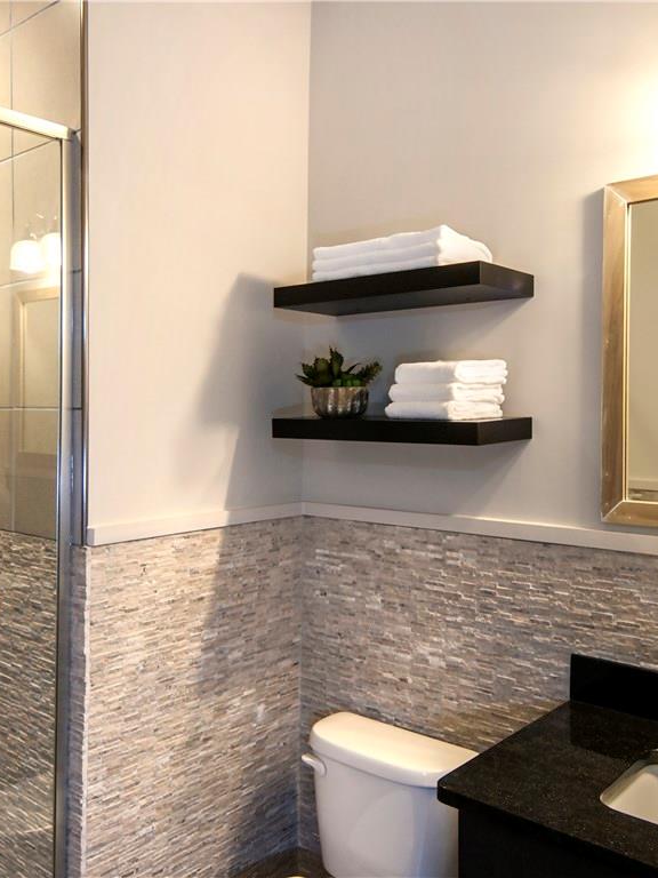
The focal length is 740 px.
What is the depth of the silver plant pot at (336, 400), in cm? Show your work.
Opposite edges: (311, 402), (368, 401)
Physical span: about 15.2 cm
Span in the image = sqrt((368 - 311)^2 + (402 - 401)^2) = 57 px
Distance from the camera = focal length * physical span / span in the image = 740 * 15.2 / 57 = 197.3 cm
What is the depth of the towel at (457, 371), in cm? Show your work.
Opposite edges: (394, 371), (508, 371)
Physical span: about 26.6 cm
Span in the image = 508 - 394 = 114 px
Distance from the camera = focal length * physical span / span in the image = 740 * 26.6 / 114 = 172.7 cm
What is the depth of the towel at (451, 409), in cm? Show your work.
Opposite edges: (384, 411), (502, 411)
Physical span: about 27.9 cm
Span in the image = 502 - 384 = 118 px
Distance from the camera = focal length * physical span / span in the image = 740 * 27.9 / 118 = 175.0 cm
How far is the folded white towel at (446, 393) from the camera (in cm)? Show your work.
Opposite edges: (388, 391), (503, 394)
Physical span: about 27.1 cm
Span in the image = sqrt((503 - 388)^2 + (394 - 391)^2) = 115 px
Distance from the camera = focal length * physical span / span in the image = 740 * 27.1 / 115 = 174.4 cm
